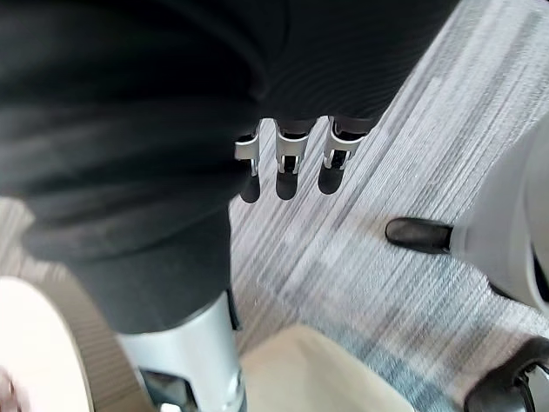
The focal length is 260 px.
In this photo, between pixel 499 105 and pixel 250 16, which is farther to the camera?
pixel 499 105

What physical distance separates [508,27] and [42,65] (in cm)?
77.0

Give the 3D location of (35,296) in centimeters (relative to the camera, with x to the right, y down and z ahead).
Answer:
(-50.6, 19.3, 53.2)

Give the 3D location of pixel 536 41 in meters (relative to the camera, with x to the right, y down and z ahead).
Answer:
(0.498, -0.314, 0.510)

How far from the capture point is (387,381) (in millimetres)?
520

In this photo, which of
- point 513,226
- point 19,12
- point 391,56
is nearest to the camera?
point 19,12

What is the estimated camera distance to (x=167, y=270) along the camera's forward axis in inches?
2.34

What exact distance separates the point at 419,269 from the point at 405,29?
0.56 m

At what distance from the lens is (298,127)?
134mm

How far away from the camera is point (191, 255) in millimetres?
62

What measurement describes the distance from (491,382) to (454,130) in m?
0.47

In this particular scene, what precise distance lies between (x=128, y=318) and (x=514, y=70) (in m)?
0.73

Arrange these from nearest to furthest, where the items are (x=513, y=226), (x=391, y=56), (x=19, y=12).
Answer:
(x=19, y=12) < (x=391, y=56) < (x=513, y=226)

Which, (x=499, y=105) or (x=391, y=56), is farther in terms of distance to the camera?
(x=499, y=105)

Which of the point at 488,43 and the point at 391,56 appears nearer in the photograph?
the point at 391,56

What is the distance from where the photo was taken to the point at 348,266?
22.28 inches

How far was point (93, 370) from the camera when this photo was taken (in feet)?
1.50

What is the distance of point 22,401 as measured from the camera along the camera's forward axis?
0.43 metres

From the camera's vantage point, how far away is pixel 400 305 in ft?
1.73

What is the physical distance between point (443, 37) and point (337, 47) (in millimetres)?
687

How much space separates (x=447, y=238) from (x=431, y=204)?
7.7cm

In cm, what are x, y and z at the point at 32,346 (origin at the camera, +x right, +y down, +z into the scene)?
(-42.1, 24.5, 43.1)

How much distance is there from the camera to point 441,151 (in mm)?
540
